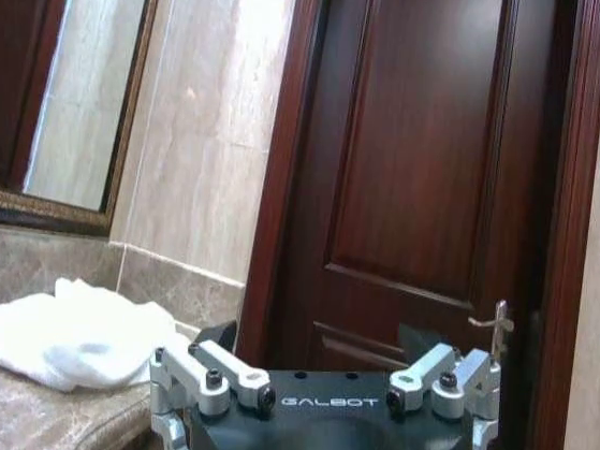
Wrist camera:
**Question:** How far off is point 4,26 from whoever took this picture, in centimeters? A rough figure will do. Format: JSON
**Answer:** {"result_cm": 116}

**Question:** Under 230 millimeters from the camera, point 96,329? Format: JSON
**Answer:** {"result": false}

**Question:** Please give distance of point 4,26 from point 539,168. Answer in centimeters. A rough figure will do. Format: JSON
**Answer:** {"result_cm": 173}

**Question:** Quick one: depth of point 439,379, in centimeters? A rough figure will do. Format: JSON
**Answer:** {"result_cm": 13}

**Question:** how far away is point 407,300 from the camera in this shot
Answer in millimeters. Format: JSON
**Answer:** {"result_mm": 1019}

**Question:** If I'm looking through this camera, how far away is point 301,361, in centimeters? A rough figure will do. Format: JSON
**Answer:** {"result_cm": 103}

